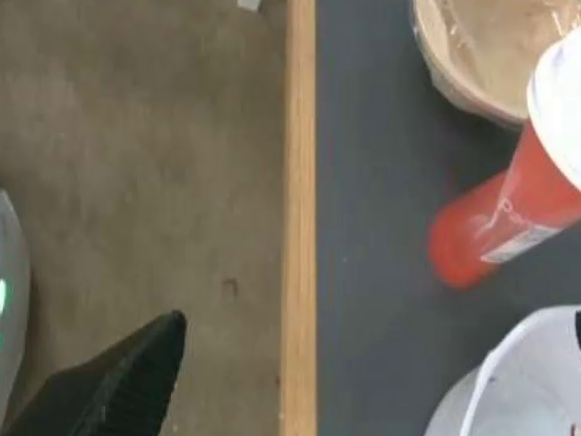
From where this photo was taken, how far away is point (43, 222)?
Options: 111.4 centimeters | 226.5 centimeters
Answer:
111.4 centimeters
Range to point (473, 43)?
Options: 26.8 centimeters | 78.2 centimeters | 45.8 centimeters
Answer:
45.8 centimeters
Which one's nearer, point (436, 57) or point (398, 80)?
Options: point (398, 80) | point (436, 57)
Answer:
point (436, 57)
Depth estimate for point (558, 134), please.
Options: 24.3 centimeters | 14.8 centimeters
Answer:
24.3 centimeters
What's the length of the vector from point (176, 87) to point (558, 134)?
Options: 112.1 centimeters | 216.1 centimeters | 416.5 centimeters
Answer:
112.1 centimeters
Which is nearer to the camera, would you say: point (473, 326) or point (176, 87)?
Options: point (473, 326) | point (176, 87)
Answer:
point (473, 326)
